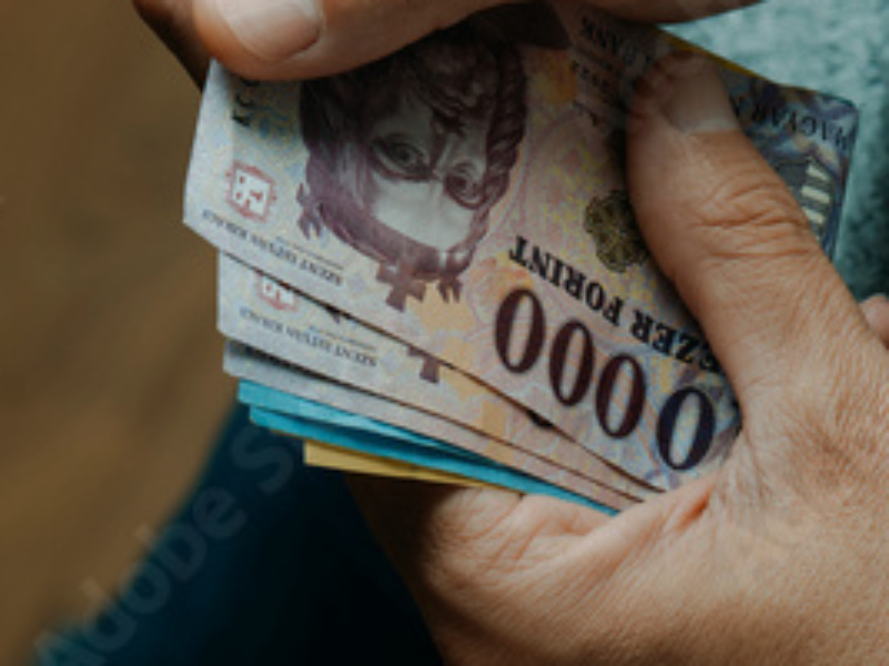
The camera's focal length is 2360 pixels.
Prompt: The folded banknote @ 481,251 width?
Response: Something like 76 millimetres.

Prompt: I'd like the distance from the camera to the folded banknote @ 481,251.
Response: Roughly 380 millimetres from the viewpoint.

